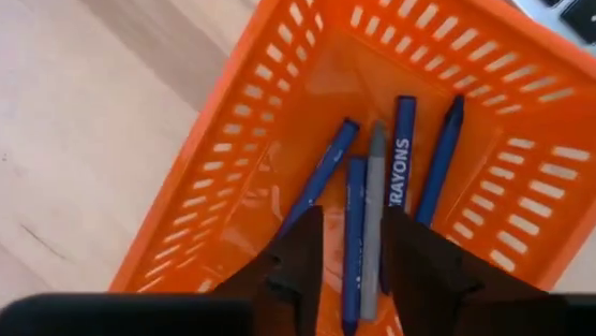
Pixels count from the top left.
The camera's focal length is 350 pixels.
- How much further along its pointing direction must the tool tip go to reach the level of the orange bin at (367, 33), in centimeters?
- Estimated 5.4 cm.
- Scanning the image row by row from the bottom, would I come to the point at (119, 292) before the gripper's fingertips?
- Yep.
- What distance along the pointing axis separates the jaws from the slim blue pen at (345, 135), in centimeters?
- Roughly 4.5 cm ahead of the tips.
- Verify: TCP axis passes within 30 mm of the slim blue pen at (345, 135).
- yep
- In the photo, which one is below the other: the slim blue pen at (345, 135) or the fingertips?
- The fingertips appear below the slim blue pen at (345, 135) in the photo.
